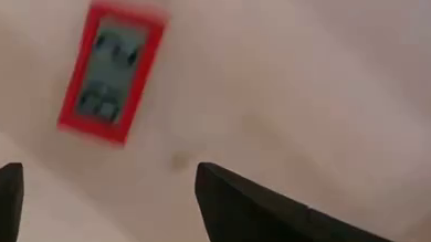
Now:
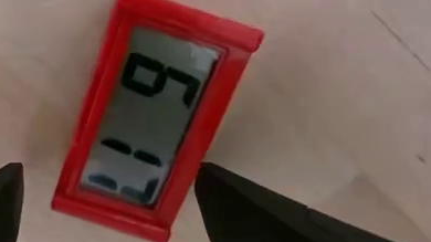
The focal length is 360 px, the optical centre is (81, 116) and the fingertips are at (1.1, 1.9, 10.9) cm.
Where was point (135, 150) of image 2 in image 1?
[102, 94]
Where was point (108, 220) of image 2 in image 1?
[89, 134]
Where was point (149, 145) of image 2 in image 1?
[110, 90]
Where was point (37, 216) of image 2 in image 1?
[47, 137]
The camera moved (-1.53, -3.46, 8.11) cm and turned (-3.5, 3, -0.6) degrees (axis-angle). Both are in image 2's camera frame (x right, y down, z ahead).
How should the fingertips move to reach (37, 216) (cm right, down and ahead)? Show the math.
Match in image 1: (47, 137)
Lens distortion: small
Without the rotation = (47, 137) rotated by (3.5, -3, 0.6) degrees = (28, 115)
Parallax in y = 115 - 216 = -101 px
Pixels from centre = 115 - 116 = -1 px
Depth = (focal length * move down - pixels from centre * move ahead) / parallax = (360 * (-3.46) - (-1) * 8.11) / (-101) = (-1245.6 - (-8.11)) / (-101) = -1237.49 / (-101) = 12.3 cm
Right of the camera = (x - centre x) * depth / focal length = (37 - 81) * 12.3 / 360 = -1.5 cm
Down from the camera = (y - centre y) * depth / focal length = (216 - 116) * 12.3 / 360 = 3.4 cm
Offset = (right, down, depth) - fingertips = (-1.5, 3.4, 12.3) - (1.1, 1.9, 10.9) = (-2.6, 1.5, 1.4) cm
Between the fingers? no
